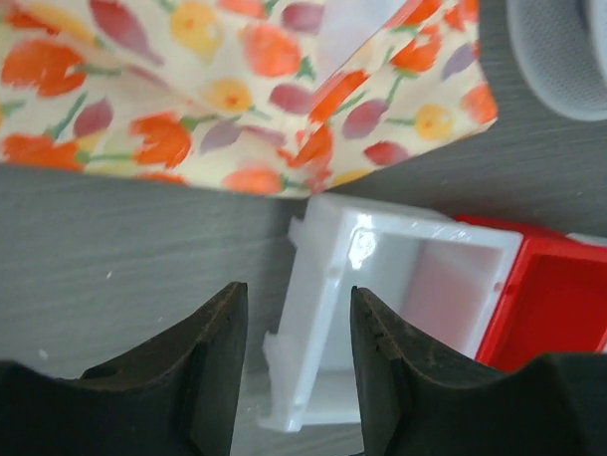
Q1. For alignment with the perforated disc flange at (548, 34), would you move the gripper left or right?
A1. Right!

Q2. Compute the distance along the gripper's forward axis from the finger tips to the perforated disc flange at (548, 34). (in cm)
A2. It's 22.3 cm.

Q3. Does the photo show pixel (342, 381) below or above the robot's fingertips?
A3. In the photo, pixel (342, 381) is below the robot's fingertips.

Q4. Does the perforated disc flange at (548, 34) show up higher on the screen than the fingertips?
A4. Yes.

